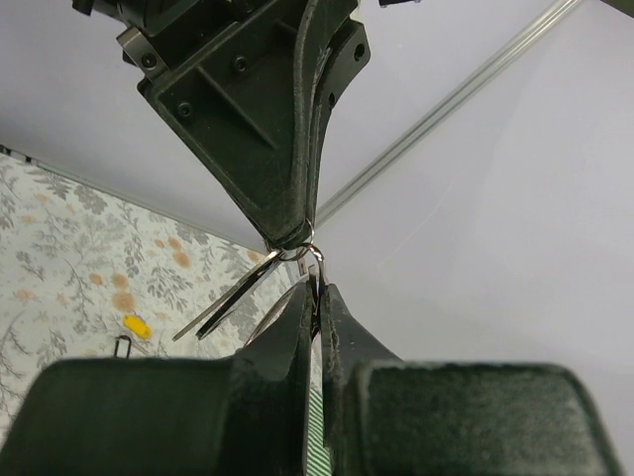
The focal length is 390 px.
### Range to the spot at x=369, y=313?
90.8 centimeters.

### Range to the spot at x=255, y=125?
14.6 centimeters.

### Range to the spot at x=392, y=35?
76.9 centimeters.

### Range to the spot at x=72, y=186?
68.8 centimeters.

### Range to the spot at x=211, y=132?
15.3 centimeters.

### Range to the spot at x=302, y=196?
13.3 centimeters.

